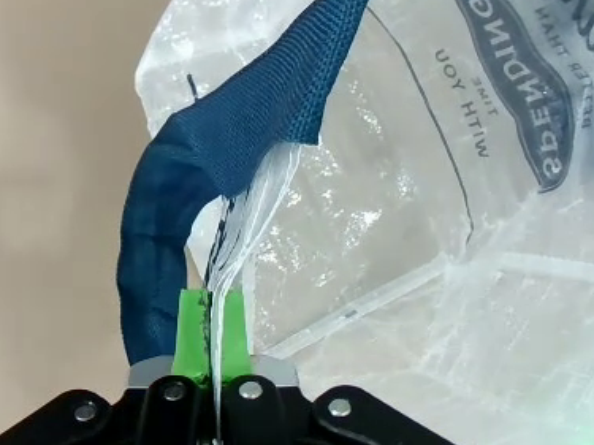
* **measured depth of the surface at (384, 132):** 422 millimeters
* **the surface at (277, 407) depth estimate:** 104 millimeters
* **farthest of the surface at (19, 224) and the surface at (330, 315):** the surface at (330, 315)
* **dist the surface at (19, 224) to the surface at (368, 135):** 259 millimeters
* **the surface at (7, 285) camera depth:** 356 millimeters
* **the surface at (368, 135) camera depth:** 423 millimeters
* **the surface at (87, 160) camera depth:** 372 millimeters
